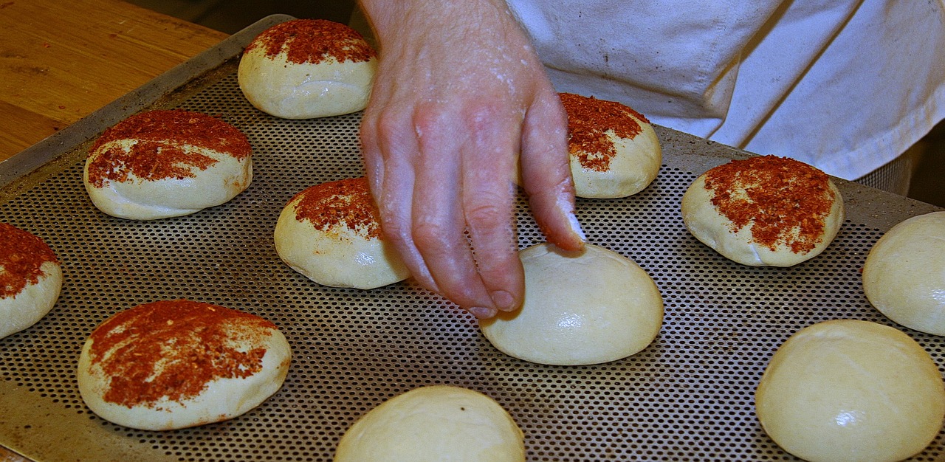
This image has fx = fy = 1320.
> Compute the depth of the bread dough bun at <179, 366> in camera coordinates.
Roughly 58 centimeters
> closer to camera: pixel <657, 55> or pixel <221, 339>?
Pixel <221, 339>
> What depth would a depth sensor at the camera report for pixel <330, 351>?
Roughly 63 centimeters
